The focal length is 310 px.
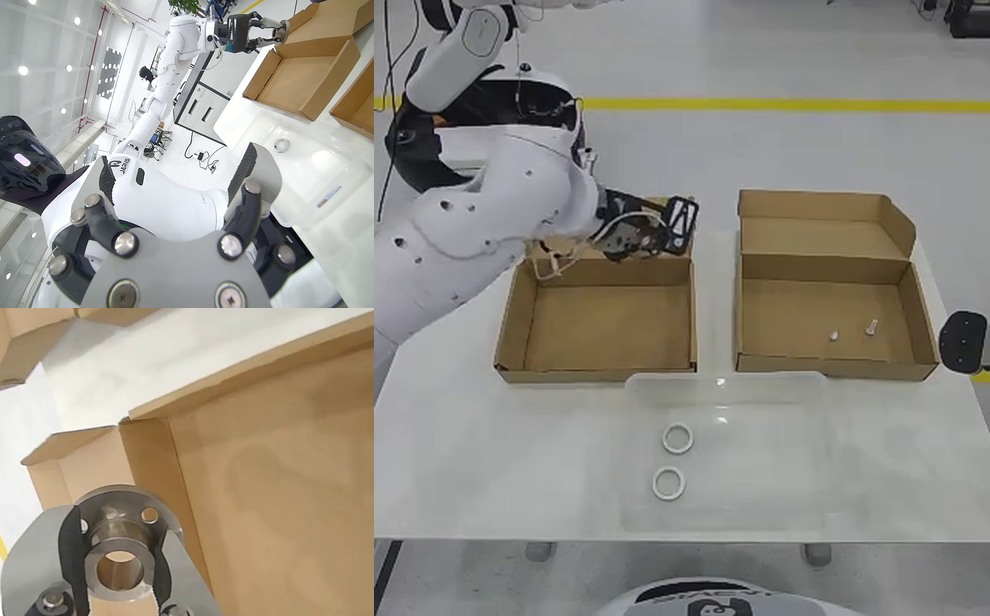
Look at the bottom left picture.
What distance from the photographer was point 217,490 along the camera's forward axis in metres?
0.33

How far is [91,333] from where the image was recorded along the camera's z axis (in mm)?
352

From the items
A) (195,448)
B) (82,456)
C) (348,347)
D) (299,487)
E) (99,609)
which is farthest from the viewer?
(99,609)

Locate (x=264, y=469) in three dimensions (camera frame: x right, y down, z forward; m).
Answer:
(0.068, 0.008, 0.304)

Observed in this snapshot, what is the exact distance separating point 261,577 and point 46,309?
0.34m

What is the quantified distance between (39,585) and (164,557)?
44 mm

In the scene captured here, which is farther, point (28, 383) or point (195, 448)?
point (28, 383)

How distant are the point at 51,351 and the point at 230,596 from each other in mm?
350

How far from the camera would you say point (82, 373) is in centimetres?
36.7

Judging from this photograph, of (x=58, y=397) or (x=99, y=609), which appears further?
(x=99, y=609)

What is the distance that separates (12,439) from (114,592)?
1.51 meters

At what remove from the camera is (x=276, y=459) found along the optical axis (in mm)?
299

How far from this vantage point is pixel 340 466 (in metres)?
0.28

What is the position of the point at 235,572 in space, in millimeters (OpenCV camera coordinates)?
(54, 116, 334)

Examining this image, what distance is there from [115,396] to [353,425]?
22.1cm

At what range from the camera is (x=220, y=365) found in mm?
308

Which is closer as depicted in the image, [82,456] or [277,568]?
[277,568]

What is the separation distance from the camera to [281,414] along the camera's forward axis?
29.1 centimetres

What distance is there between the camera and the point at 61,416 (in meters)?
0.39

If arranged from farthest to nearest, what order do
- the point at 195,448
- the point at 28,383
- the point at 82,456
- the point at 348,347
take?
the point at 28,383
the point at 82,456
the point at 195,448
the point at 348,347

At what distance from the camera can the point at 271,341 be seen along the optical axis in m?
0.29

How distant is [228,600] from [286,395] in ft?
0.70

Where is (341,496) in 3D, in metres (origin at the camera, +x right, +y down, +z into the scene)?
(0.124, 0.030, 0.283)
